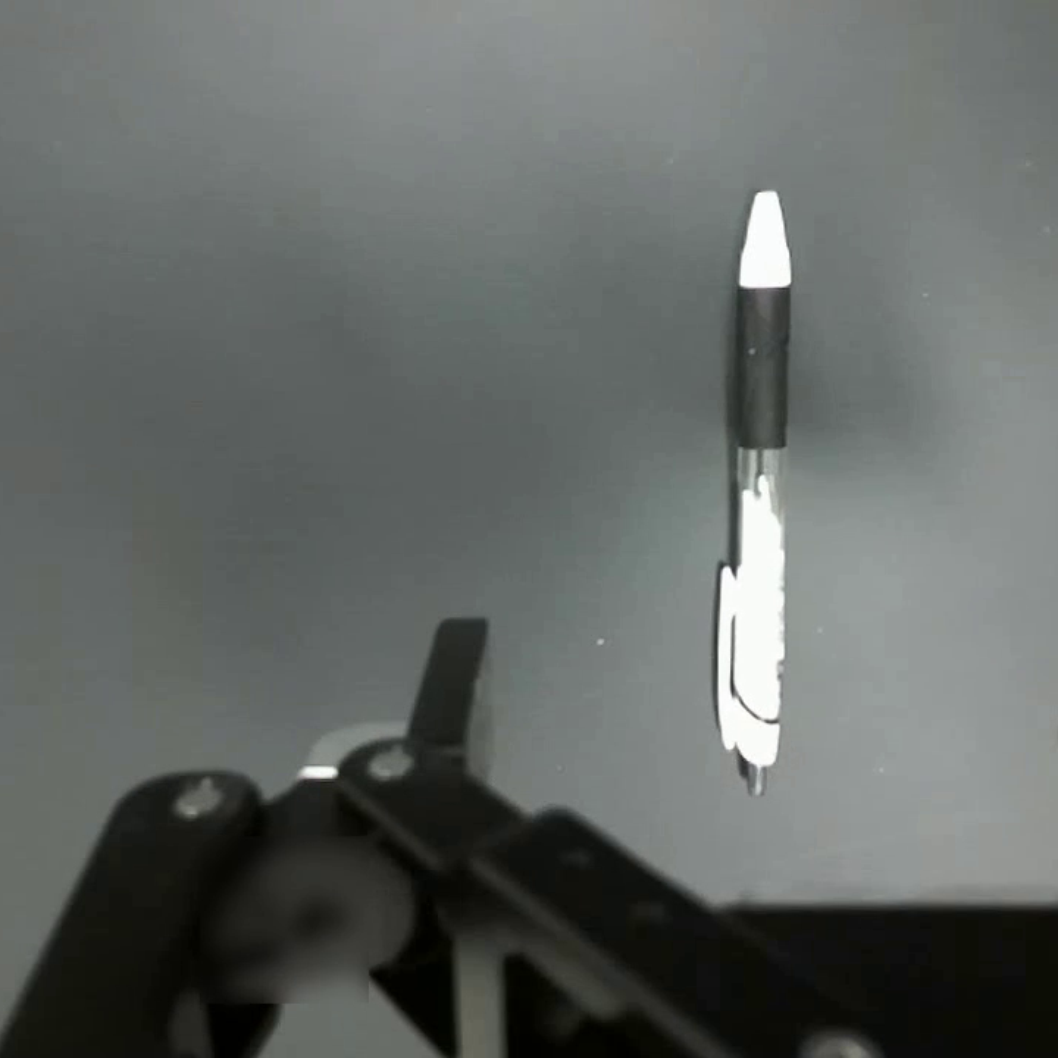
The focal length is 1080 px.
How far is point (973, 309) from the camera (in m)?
0.237
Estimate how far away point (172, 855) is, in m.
0.097
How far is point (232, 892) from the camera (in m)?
0.098
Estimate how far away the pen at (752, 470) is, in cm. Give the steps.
Real span ≈ 14.0 cm
Edges: (747, 788), (758, 194)
Span in the image = √((758 − 747)² + (788 − 194)²) = 594 px
Distance = focal length × real span ÷ span in the image = 1080 × 14.0 ÷ 594 = 25.5 cm
